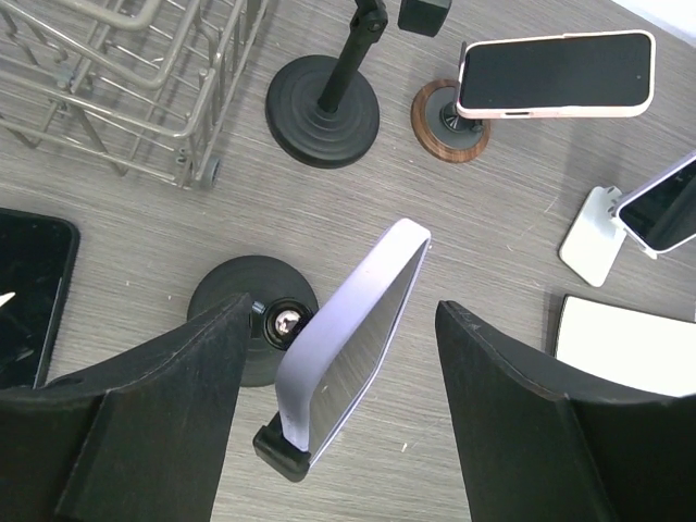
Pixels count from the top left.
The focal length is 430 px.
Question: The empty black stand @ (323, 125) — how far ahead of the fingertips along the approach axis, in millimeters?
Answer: 269 millimeters in the pointing direction.

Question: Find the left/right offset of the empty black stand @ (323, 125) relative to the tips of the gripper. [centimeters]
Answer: My estimate is 2.3 centimeters to the left.

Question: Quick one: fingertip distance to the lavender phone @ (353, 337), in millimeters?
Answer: 23 millimeters in a straight line.

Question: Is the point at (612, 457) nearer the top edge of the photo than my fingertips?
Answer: No.

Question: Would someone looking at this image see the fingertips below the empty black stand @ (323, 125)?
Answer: Yes.

